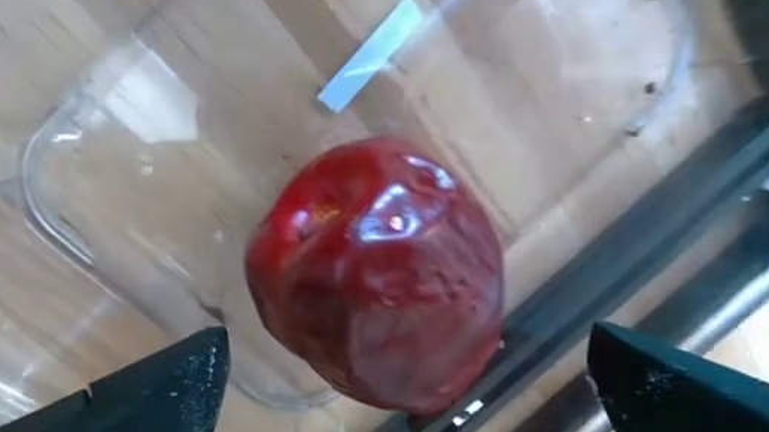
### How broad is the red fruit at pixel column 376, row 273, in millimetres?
It measures about 77 millimetres.

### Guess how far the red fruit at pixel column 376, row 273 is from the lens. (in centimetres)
Roughly 11.7 centimetres from the viewpoint.

